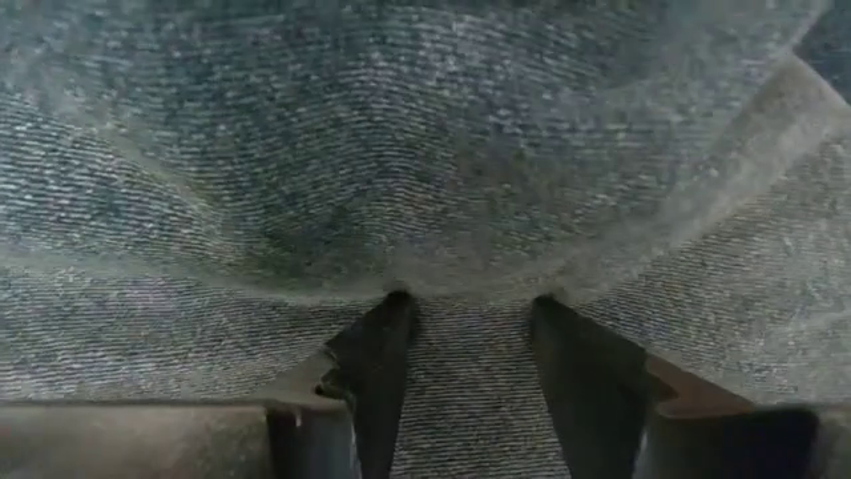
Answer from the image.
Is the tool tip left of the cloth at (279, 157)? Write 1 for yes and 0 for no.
0

